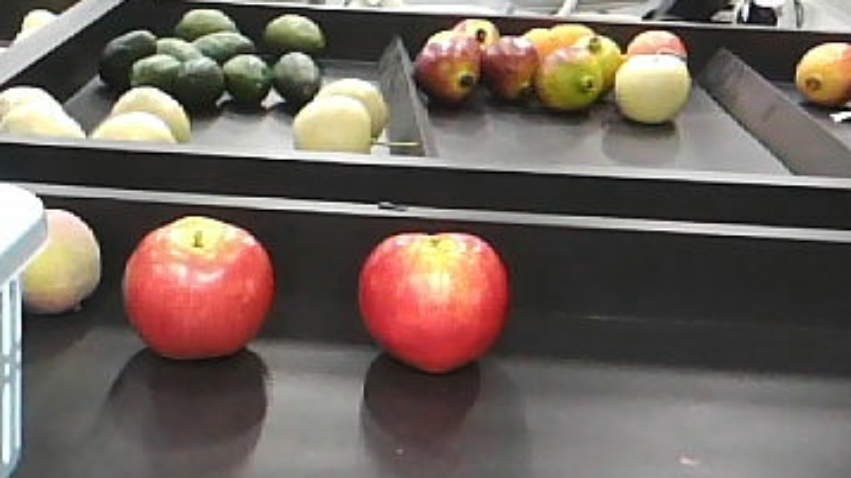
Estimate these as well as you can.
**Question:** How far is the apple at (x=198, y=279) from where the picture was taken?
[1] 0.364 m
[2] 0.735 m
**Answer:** 2

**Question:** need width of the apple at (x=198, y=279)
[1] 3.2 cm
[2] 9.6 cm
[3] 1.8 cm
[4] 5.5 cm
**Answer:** 2

